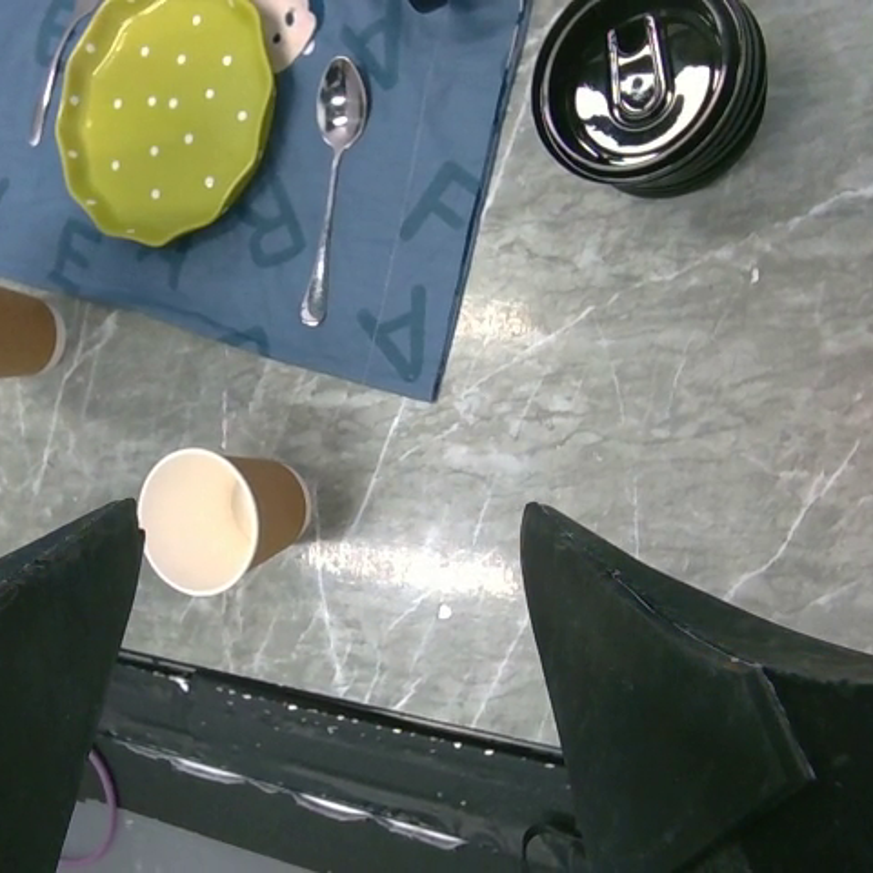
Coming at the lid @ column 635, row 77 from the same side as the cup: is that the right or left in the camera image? left
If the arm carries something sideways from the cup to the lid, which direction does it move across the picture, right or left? right
